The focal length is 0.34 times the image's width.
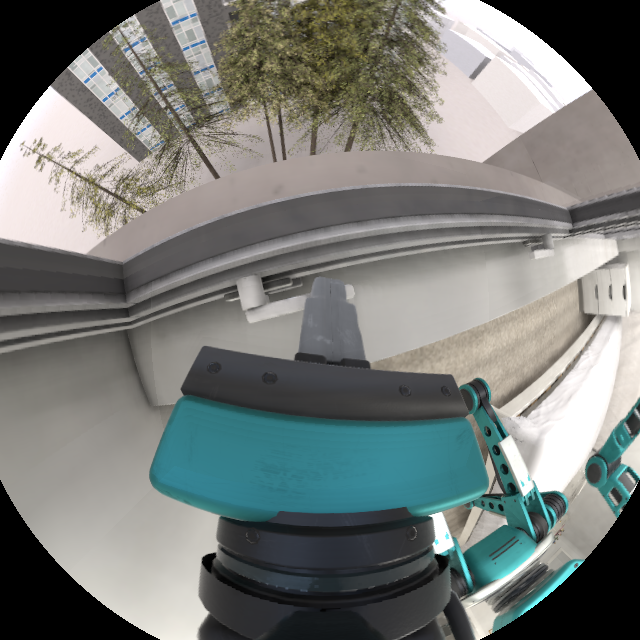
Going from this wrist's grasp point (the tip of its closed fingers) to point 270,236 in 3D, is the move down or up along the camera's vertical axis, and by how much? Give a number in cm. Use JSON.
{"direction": "up", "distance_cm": 4.2}

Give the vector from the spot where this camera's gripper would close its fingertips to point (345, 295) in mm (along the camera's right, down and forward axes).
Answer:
(11, 3, -23)

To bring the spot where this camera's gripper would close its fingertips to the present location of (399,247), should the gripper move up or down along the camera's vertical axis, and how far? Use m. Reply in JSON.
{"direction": "up", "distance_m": 0.054}

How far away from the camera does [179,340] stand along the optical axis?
24.4 cm

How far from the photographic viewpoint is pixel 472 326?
0.273 meters

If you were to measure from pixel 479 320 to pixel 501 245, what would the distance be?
150mm

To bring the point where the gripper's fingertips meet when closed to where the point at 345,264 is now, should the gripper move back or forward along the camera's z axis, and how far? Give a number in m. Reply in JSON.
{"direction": "forward", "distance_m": 0.057}

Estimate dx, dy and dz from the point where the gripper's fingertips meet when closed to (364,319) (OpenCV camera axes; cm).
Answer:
(5.0, 1.7, 10.7)

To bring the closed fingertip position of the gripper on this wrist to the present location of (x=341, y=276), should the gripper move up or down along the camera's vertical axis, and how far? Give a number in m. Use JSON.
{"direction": "up", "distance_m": 0.035}

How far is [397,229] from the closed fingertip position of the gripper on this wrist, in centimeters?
8.4

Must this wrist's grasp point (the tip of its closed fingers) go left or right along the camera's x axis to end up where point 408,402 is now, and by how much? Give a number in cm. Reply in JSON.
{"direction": "right", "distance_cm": 2.3}

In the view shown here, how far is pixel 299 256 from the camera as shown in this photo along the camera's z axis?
0.168 m

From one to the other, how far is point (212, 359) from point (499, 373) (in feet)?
4.118

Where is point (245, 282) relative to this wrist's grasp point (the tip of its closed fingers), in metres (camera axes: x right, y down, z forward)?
(-0.065, -0.013, 0.013)

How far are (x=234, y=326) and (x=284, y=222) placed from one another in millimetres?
152

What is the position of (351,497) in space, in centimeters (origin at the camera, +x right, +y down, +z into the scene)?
(0.7, 3.9, 3.6)

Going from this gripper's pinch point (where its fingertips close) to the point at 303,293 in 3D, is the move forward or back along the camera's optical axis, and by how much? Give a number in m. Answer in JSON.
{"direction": "forward", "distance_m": 0.099}

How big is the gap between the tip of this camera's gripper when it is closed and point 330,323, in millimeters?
52

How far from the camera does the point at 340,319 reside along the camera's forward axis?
0.350 feet

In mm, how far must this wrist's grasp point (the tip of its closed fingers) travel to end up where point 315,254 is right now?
40
